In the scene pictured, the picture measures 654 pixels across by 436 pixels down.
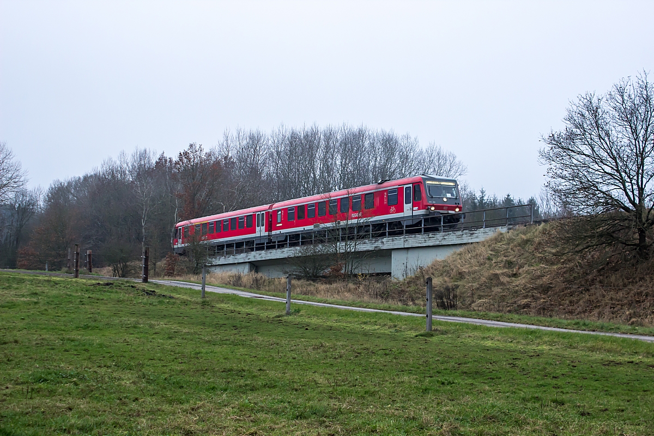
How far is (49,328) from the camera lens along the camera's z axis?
11320 millimetres

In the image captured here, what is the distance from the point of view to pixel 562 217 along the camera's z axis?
85.4 ft

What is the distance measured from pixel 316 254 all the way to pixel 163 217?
138 feet

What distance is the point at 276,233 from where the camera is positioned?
42812 mm

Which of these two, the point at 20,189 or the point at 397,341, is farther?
the point at 20,189

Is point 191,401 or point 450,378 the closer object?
point 191,401

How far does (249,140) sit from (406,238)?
49661 mm

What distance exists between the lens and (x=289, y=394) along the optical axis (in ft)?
22.9

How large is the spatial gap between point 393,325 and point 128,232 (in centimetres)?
6347

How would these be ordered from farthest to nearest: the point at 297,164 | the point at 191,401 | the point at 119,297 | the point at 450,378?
the point at 297,164
the point at 119,297
the point at 450,378
the point at 191,401

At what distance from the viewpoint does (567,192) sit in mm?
24281

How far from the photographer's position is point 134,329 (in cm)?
1202

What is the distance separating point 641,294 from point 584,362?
45.7 feet

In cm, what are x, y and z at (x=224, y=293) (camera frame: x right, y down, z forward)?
(-429, 315, 2444)

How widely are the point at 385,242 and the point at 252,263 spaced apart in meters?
15.0

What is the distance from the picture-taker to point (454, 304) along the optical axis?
22781mm

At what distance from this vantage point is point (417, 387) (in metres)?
7.53

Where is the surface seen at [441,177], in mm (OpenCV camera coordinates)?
(6455, -2295, 33094)

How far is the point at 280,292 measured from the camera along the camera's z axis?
2938cm

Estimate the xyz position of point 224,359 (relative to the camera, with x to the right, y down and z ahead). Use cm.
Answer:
(-160, 221, 912)

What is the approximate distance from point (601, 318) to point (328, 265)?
1635 centimetres

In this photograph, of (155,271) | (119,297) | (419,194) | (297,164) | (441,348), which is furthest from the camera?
(297,164)

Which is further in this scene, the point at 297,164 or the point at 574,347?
the point at 297,164
